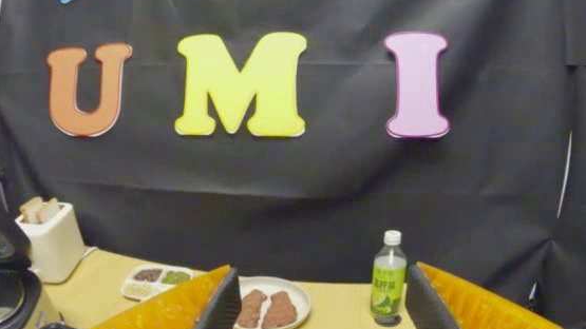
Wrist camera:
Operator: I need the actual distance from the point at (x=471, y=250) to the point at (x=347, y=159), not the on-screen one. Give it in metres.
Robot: 0.47 m
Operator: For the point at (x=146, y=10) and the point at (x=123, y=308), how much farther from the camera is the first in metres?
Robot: 0.20 m
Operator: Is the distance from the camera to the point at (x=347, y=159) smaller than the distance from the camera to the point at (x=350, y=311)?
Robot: nope
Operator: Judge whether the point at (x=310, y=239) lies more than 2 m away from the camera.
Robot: nope
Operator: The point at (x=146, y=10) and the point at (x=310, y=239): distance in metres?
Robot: 0.88 m
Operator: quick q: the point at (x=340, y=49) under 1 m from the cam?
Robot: yep
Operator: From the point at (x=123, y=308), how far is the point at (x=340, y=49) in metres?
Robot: 0.88 m
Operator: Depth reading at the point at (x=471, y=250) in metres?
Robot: 0.84 m
